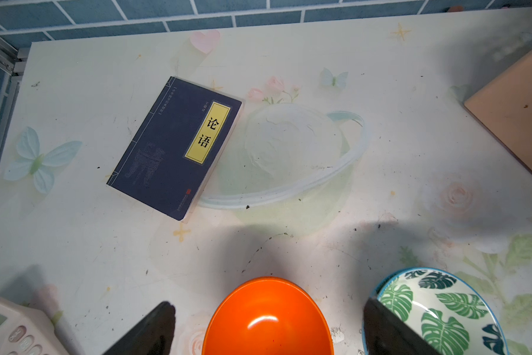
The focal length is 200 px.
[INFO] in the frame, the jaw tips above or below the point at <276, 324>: above
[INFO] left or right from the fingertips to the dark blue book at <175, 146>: left
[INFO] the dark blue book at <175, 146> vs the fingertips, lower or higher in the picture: higher
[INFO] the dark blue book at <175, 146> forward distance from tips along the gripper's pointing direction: 219mm
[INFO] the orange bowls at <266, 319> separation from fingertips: 160mm
